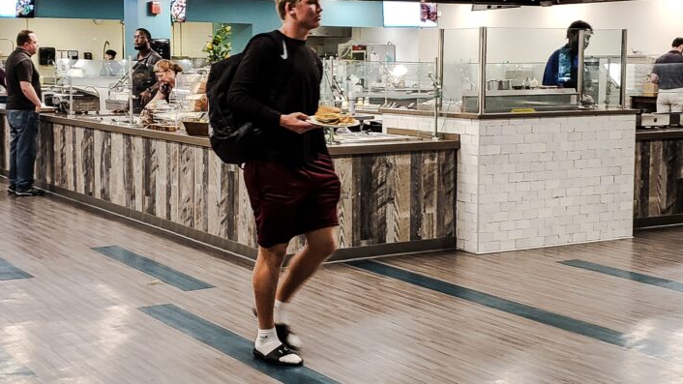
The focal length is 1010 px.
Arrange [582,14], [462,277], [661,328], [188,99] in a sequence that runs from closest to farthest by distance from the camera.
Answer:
[661,328]
[462,277]
[188,99]
[582,14]

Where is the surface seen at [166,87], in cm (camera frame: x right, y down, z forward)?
(-162, -97, 935)

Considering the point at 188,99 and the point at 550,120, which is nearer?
the point at 550,120

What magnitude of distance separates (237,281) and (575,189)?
2.88 meters

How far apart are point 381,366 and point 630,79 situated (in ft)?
17.3

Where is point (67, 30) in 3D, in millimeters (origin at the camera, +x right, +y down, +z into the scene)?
(-5581, -3285, 20373)

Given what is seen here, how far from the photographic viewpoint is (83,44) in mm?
20578

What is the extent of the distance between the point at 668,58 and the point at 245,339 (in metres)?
8.86

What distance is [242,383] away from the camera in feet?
14.2

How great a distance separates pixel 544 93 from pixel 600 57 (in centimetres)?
69

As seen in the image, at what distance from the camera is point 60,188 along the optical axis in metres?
10.3

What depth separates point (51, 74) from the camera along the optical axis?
20.1 m

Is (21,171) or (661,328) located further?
(21,171)

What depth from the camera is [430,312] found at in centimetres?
560

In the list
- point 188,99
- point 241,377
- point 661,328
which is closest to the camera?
point 241,377

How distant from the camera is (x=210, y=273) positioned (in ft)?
21.6

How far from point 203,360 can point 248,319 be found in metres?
0.78

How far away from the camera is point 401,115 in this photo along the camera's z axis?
792 centimetres

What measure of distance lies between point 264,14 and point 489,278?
15.7 m

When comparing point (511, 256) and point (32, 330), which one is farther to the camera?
point (511, 256)

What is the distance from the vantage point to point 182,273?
6561 mm

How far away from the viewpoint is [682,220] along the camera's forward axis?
8.82 metres

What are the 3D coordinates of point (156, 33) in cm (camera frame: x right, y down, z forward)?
(-326, -279, 1767)
